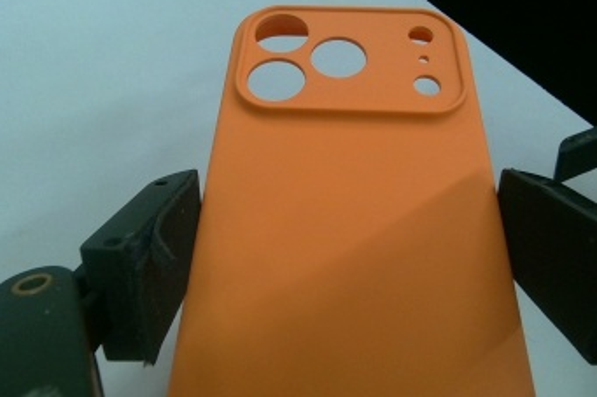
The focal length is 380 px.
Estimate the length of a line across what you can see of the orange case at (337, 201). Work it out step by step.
Physical span ≈ 6.5 cm
Edges: (203, 201), (496, 201)
Span in the image = 496 - 203 = 293 px
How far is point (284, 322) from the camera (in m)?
0.074
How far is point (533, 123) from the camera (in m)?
0.338
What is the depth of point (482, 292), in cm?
7.5
